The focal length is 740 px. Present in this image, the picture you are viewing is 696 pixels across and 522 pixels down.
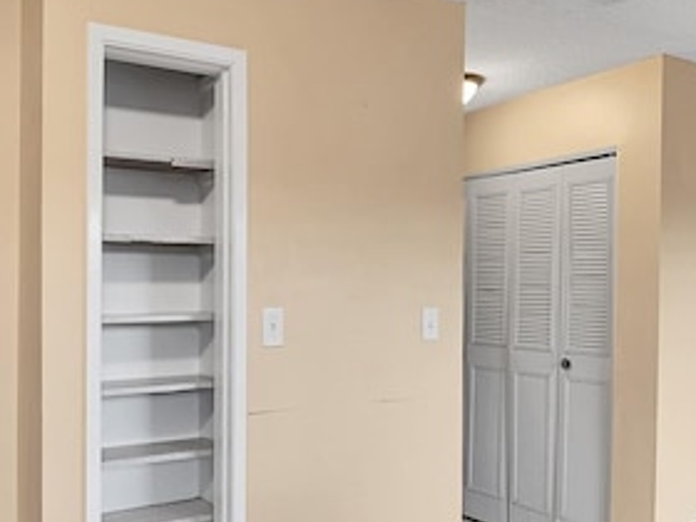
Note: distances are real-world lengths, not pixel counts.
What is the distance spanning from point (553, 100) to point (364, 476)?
2.53 meters

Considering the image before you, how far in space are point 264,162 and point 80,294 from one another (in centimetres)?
76

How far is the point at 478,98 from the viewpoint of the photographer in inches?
176

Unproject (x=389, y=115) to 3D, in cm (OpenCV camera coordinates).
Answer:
(13, -52, 280)

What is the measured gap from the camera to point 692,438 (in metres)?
3.85

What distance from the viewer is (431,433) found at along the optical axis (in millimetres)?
2852

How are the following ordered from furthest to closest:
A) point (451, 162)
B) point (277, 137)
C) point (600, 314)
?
1. point (600, 314)
2. point (451, 162)
3. point (277, 137)

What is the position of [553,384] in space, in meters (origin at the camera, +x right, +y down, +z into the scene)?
(1.09, 0.69, 4.23)

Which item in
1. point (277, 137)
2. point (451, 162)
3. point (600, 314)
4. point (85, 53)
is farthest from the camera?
point (600, 314)

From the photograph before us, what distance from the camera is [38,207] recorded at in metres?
2.04

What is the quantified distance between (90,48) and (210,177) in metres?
0.66

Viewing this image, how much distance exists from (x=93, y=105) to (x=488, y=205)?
9.69 ft

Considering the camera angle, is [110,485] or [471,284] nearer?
[110,485]

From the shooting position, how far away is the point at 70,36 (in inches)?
82.2

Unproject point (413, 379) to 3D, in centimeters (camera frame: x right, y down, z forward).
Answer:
(23, 45, 282)

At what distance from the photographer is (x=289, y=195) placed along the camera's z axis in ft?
8.25

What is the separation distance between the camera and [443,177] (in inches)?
116

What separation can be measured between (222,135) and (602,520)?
9.30 feet

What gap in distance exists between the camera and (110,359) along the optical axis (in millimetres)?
2534

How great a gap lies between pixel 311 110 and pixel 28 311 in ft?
3.81

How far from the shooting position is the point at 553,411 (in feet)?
13.8

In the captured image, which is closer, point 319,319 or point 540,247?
point 319,319
